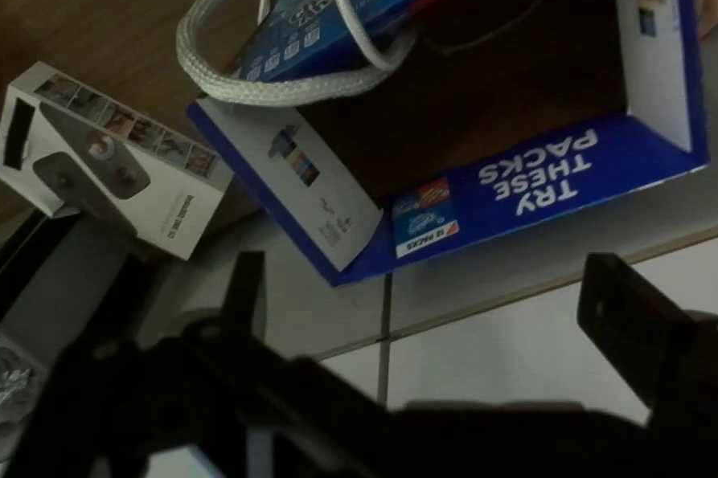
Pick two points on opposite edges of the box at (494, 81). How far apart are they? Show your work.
Actual size ≈ 26.2 cm
Edges: (233, 169), (695, 15)
Size in pixels = √((695 − 233)² + (169 − 15)²) = 487 px
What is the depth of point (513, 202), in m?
0.384
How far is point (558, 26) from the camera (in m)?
0.520
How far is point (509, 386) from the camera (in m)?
0.351
